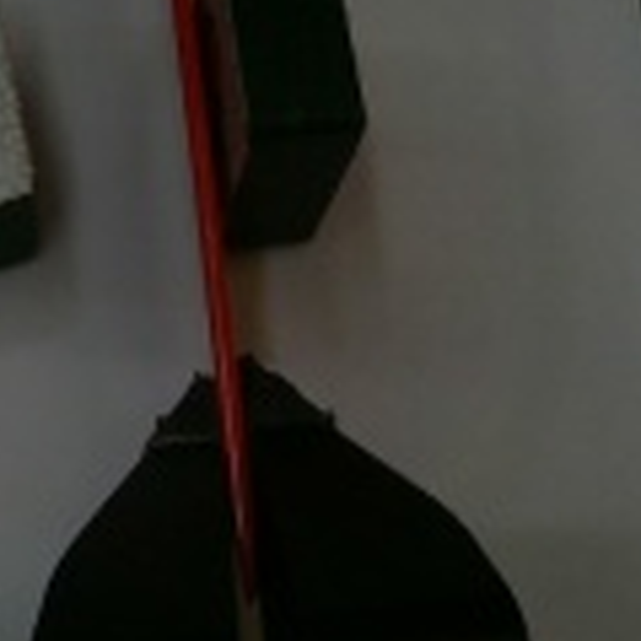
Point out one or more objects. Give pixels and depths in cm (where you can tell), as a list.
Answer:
- red knife (185, 29)
- lone block (288, 51): 11.5 cm

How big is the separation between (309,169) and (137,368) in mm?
37

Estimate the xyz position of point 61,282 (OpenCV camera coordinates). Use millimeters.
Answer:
(-42, -5, 130)

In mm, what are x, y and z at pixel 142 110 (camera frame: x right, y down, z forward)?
(-31, -27, 141)

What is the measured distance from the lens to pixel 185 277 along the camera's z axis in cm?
13.6

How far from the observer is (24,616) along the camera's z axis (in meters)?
0.118

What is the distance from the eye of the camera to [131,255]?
135 mm

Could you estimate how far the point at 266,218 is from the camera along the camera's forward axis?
129 millimetres

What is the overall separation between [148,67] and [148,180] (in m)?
0.016

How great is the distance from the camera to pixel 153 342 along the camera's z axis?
132mm

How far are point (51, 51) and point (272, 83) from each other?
4.8cm

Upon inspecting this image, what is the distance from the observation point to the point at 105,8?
0.143 metres

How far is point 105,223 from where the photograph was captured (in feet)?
0.441

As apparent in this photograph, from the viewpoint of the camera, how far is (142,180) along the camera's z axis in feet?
0.452

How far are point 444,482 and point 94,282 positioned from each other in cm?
6.1
